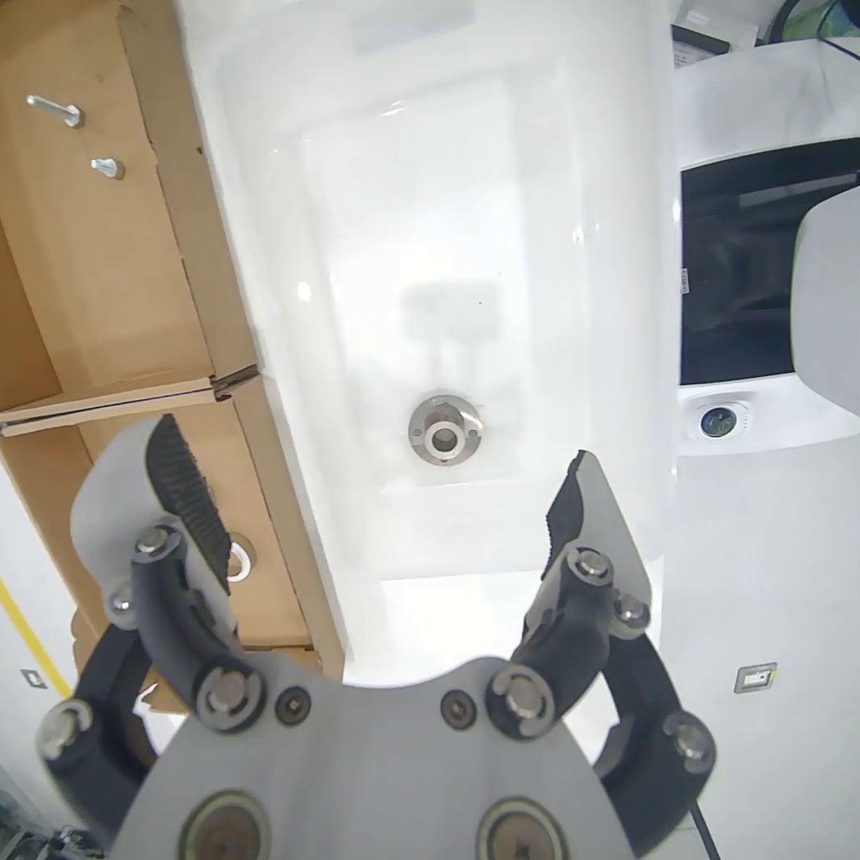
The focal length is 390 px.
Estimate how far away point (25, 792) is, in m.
2.342
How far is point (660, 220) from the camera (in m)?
0.234
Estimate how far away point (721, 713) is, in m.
1.158
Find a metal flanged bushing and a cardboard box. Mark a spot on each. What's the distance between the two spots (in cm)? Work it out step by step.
Metal flanged bushing: pixel (443, 425), depth ≈ 28.0 cm
Cardboard box: pixel (56, 300), depth ≈ 32.2 cm
Gap across the image ≈ 34.1 cm
Depth gap = 32.2 − 28.0 = 4.2 cm
Distance = √(gap across the image² + depth gap²) = √(34.1² + 4.2²) = 34.4 cm
